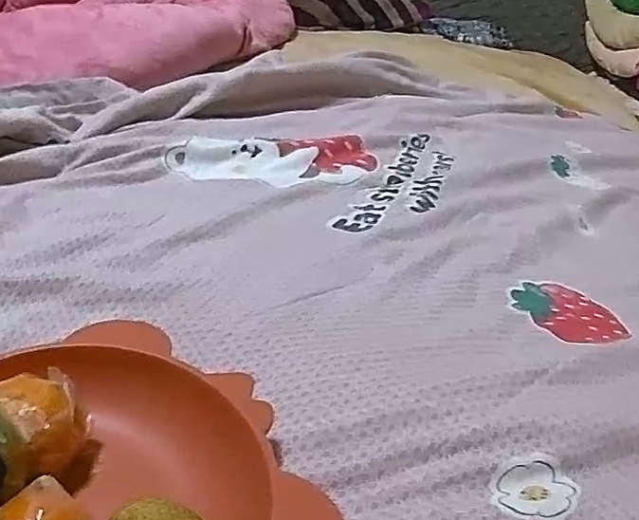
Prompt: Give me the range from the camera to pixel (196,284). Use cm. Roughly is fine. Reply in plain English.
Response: From the lens, pixel (196,284) is about 29 centimeters away.

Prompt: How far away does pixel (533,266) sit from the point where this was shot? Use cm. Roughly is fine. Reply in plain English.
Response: The depth of pixel (533,266) is 35 centimeters.

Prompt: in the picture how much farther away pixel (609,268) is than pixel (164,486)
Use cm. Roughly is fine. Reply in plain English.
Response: Pixel (609,268) sits deeper in the scene than pixel (164,486), by 19 centimeters.

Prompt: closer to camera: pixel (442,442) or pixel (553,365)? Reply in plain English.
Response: Looking at pixel (442,442) and pixel (553,365), what sits nearer the lens is pixel (442,442).

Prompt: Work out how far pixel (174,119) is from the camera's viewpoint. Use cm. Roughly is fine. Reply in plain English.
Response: From the viewpoint of this photo, pixel (174,119) is 54 centimeters away.

